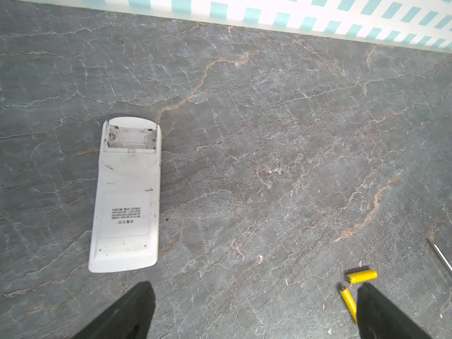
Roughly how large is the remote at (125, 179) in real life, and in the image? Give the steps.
True span ≈ 14.7 cm
Edge pixels: (122, 271), (128, 116)
Span in pixels = sqrt((128 - 122)^2 + (271 - 116)^2) = 155 px
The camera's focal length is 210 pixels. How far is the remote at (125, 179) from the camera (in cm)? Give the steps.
Depth = focal length * true span / span in pixels = 210 * 14.7 / 155 = 19.9 cm
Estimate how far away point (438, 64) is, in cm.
50.1
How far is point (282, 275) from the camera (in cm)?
24.2
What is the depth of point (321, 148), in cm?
31.4
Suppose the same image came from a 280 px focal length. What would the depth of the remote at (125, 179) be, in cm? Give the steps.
Depth = focal length * true span / span in pixels = 280 * 14.7 / 155 = 26.6 cm
